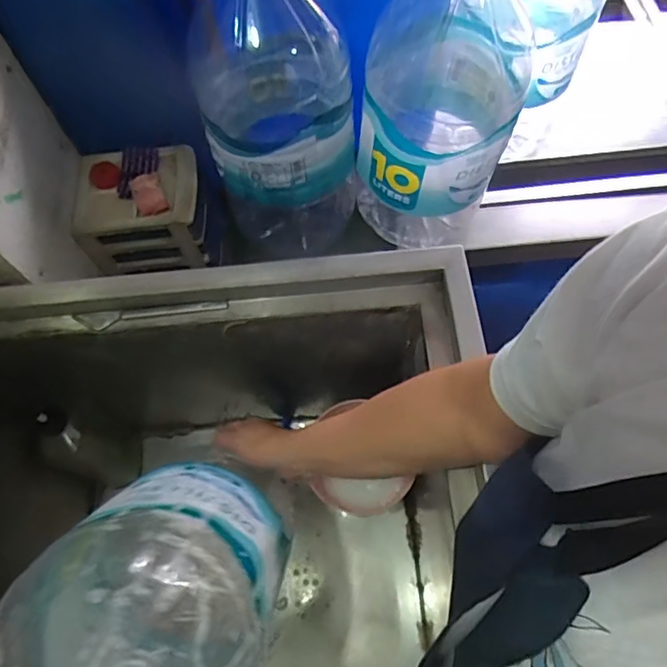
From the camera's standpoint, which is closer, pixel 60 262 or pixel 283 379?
pixel 60 262

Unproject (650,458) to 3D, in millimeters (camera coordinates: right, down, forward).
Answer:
(126, 50, 210)

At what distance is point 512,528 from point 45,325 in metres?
0.50

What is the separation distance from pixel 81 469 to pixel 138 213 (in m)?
0.38

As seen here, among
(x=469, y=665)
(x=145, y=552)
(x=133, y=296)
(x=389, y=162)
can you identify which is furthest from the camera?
(x=389, y=162)

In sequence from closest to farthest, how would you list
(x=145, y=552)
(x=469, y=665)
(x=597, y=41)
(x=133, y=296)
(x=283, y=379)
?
(x=469, y=665) → (x=145, y=552) → (x=133, y=296) → (x=283, y=379) → (x=597, y=41)

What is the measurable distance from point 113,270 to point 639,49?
1.12 m

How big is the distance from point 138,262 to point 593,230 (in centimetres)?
71.0

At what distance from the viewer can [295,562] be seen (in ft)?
2.68

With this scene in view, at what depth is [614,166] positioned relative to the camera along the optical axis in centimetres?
91.9

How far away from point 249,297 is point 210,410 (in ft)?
1.32

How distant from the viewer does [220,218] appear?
2.868 feet

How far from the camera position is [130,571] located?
0.35 meters

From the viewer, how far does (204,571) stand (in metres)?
0.38

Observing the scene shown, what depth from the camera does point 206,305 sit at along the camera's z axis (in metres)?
0.56

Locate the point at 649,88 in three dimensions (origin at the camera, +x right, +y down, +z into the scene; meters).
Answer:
(0.703, -0.546, 1.177)

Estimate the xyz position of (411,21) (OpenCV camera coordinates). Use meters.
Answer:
(0.093, -0.372, 0.629)

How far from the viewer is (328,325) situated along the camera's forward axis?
1.921 ft

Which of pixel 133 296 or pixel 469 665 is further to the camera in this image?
pixel 133 296

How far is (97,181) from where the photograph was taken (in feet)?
2.38

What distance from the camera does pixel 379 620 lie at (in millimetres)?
777

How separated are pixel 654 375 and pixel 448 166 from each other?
47.7 centimetres

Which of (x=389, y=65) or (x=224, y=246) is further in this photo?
(x=224, y=246)
